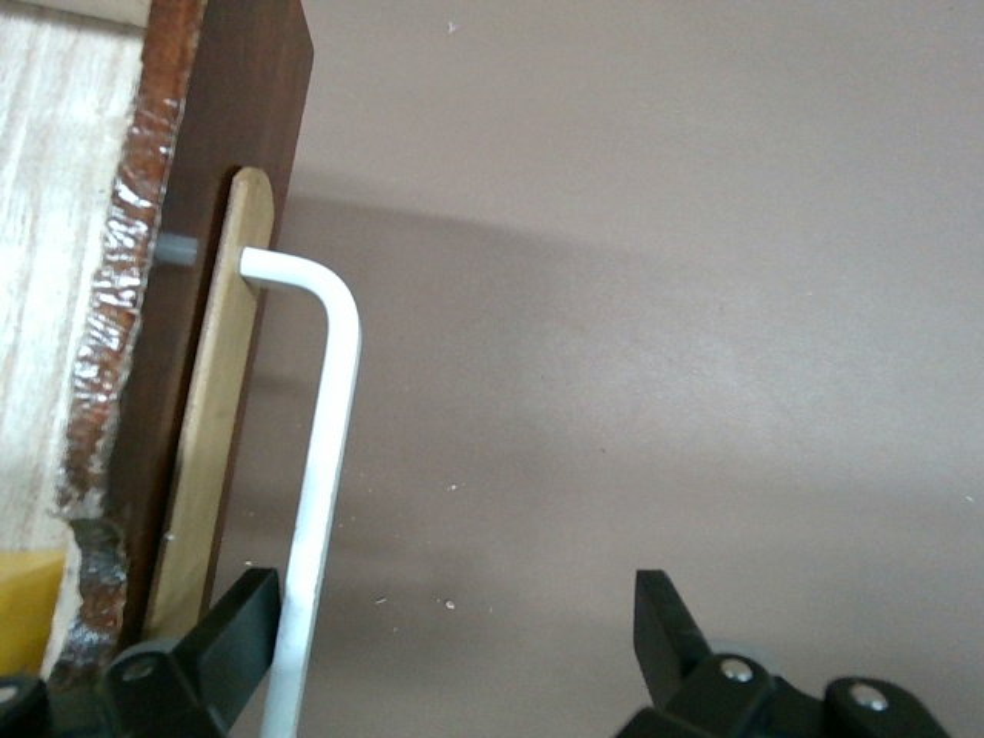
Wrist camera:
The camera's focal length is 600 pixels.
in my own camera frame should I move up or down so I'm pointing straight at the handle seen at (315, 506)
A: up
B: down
A
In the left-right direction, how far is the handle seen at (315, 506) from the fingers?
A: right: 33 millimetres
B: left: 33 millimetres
B
